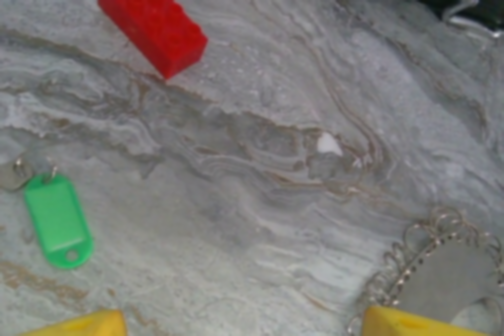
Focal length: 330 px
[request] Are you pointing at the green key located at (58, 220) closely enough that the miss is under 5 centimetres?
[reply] no
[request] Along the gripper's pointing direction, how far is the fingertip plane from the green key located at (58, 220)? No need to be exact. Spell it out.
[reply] seven centimetres
